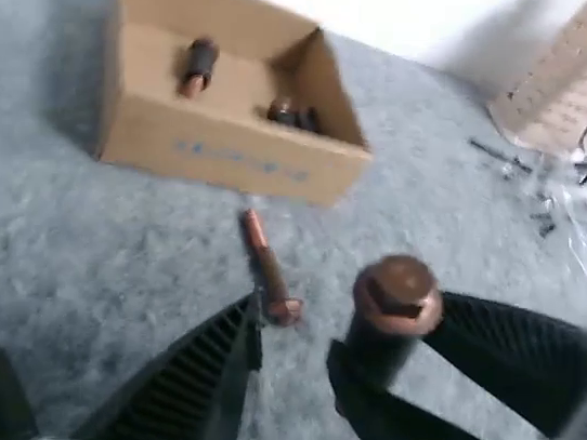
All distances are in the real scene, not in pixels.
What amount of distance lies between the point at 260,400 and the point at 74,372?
8.1cm

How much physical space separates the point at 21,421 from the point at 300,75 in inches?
12.37

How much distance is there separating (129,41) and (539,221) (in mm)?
391

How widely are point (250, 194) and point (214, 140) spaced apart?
5.2 centimetres

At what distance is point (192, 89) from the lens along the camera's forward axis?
31.9 cm

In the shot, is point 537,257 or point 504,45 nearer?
point 537,257

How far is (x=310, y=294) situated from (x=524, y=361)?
0.161 meters

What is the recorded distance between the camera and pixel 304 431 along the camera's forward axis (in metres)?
0.224

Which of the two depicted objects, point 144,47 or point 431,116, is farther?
point 431,116

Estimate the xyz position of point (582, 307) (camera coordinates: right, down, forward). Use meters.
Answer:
(0.243, 0.074, 0.413)

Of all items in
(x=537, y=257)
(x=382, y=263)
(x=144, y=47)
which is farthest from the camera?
(x=537, y=257)

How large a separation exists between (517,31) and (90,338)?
58.0 cm

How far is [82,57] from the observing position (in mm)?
306

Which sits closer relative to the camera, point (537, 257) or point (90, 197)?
point (90, 197)

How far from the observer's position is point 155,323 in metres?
0.221

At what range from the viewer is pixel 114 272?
22.7 centimetres

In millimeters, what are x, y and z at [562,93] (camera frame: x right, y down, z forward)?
(279, -131, 512)

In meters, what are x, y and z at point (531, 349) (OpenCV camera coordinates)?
(0.062, 0.034, 0.127)

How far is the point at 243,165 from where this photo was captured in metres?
0.282

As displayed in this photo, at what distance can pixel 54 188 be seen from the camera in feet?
0.784

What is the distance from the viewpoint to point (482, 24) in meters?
0.559

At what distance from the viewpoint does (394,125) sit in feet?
1.466

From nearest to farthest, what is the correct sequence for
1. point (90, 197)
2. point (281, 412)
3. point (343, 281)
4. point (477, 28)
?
1. point (281, 412)
2. point (90, 197)
3. point (343, 281)
4. point (477, 28)
